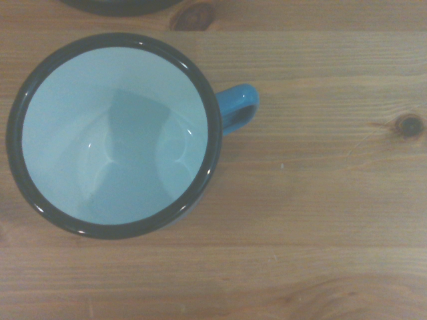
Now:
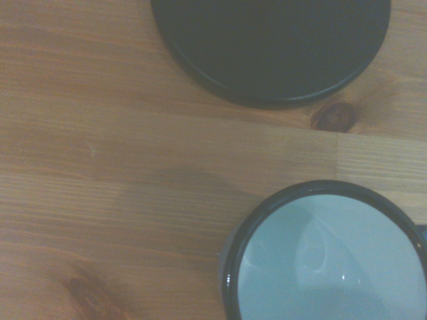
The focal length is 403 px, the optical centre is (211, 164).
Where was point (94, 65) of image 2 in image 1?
out of view
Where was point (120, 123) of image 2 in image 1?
out of view
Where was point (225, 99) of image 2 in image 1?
[84, 10]
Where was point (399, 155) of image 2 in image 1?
[258, 46]
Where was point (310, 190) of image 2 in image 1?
[93, 43]
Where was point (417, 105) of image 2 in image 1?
out of view
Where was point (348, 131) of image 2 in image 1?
[206, 29]
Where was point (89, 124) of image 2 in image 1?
out of view
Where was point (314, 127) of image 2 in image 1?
[173, 28]
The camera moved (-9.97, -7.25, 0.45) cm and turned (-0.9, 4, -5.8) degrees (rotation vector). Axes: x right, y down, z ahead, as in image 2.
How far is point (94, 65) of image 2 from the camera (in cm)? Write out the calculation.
Same point in image 1: out of view, so can't triangulate
Depth by eye ≈ 25.2 cm
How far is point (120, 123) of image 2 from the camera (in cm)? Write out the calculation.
Same point in image 1: out of view, so can't triangulate
Depth by eye ≈ 24.7 cm
